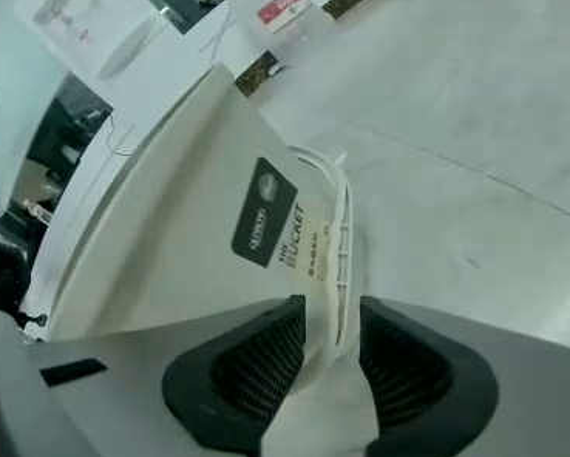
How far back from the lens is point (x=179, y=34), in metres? about 0.541 metres
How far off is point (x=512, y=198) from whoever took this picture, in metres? about 0.164 metres
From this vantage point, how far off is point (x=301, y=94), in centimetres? about 61.2 centimetres
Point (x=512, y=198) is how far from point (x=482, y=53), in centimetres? about 30.3 centimetres
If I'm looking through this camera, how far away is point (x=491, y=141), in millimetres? about 195 millimetres
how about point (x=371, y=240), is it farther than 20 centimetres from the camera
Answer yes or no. yes
